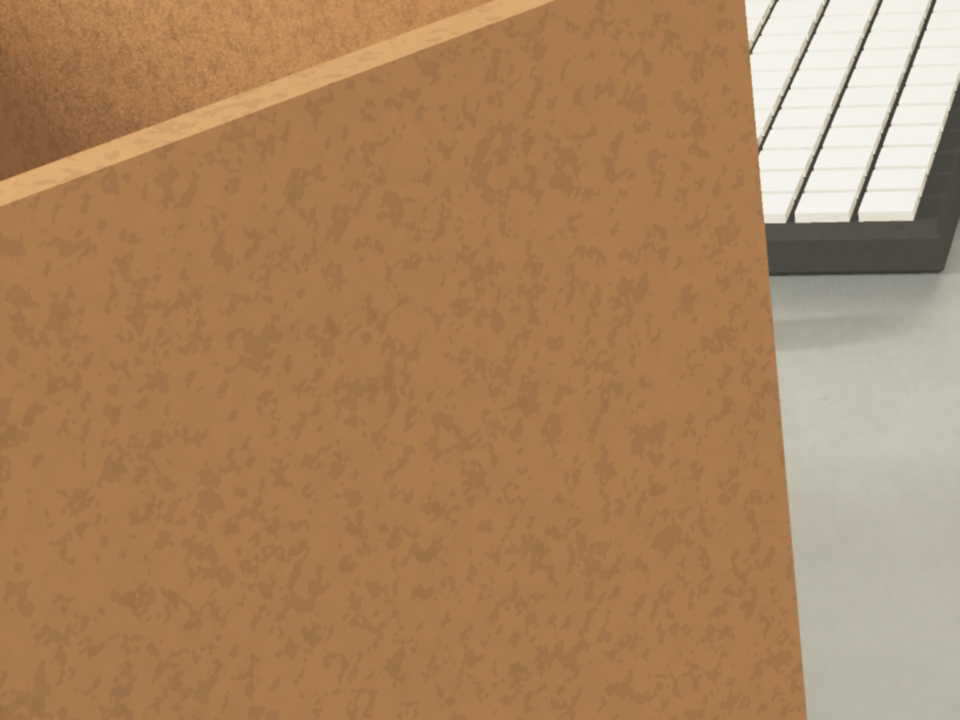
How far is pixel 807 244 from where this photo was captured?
0.994 meters

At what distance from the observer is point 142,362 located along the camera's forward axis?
1.632 feet

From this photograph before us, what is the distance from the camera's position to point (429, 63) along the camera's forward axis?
52.1 centimetres

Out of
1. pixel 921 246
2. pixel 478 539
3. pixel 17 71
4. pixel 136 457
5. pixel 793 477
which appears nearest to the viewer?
pixel 136 457

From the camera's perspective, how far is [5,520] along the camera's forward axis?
488mm

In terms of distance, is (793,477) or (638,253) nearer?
(638,253)

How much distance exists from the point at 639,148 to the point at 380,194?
0.055 meters

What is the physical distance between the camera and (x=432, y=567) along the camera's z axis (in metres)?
0.546

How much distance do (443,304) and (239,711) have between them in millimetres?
72

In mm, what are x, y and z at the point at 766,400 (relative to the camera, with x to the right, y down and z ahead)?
(50, 7, 589)

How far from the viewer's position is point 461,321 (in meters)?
0.538

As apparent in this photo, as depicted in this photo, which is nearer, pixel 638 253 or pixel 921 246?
pixel 638 253

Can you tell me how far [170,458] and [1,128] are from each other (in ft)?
0.862

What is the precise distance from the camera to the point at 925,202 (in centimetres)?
100.5

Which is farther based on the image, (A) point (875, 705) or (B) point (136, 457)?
(A) point (875, 705)

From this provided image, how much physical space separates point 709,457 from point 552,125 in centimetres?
7.5

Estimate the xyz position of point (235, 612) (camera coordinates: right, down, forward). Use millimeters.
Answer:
(-38, 39, 520)

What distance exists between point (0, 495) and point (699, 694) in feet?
0.521

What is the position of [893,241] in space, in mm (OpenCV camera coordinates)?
(121, -35, 987)

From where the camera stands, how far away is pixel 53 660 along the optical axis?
0.499 metres

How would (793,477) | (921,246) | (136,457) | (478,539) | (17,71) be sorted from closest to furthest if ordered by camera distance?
1. (136,457)
2. (478,539)
3. (17,71)
4. (793,477)
5. (921,246)

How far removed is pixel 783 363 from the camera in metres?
0.942
